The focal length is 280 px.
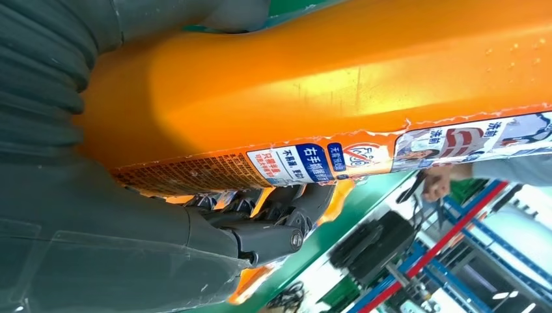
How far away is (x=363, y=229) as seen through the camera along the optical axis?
81.9 centimetres

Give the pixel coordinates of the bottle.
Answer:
[326, 85]

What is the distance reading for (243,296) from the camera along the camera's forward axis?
427mm
